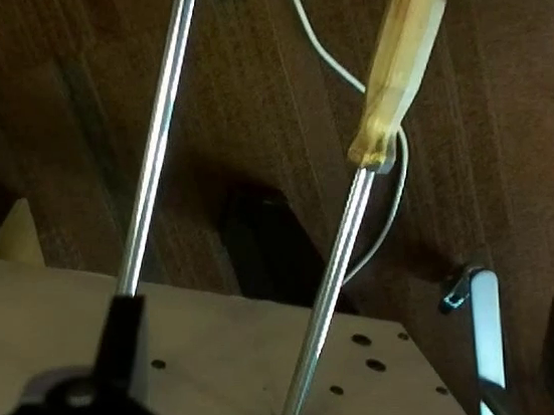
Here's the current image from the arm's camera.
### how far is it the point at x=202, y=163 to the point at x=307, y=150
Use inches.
Looks like 7.9 inches.

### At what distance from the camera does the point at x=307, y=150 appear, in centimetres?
I'd estimate 140.9 centimetres.

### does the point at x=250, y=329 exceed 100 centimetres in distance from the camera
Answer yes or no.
no

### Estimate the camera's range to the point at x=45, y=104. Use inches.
50.1 inches from the camera.

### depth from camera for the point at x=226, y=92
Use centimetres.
The point at x=226, y=92 sits about 133.9 centimetres away.

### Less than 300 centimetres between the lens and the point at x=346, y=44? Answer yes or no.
yes

